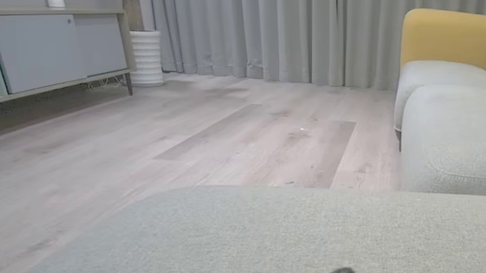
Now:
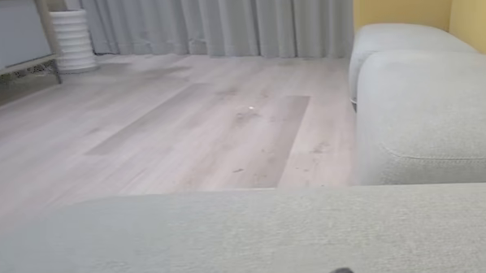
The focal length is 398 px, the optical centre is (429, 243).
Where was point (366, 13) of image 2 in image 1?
[413, 50]
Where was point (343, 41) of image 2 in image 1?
[388, 74]
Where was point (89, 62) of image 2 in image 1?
[158, 78]
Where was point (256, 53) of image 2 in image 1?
[307, 80]
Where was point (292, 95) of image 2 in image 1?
[340, 120]
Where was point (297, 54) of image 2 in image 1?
[344, 84]
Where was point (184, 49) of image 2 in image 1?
[243, 73]
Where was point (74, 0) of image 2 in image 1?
[150, 22]
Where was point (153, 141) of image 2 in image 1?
[214, 152]
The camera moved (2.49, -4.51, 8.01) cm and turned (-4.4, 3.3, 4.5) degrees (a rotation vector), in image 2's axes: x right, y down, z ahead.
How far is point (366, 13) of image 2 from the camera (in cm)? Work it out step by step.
In image 1: (413, 50)
Lens distortion: small
Corrected for the turn = (413, 50) rotated by (4.4, -3.3, -4.5) degrees = (372, 12)
Parallax in x = 372 - 366 = 6 px, too small to triangulate
Depth by eye ≈ 253.3 cm
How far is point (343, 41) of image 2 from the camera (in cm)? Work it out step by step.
In image 1: (388, 74)
Lens distortion: small
Corrected for the turn = (388, 74) rotated by (4.4, -3.3, -4.5) degrees = (348, 40)
Parallax in x = 348 - 343 = 5 px, too small to triangulate
Depth by eye ≈ 339.8 cm
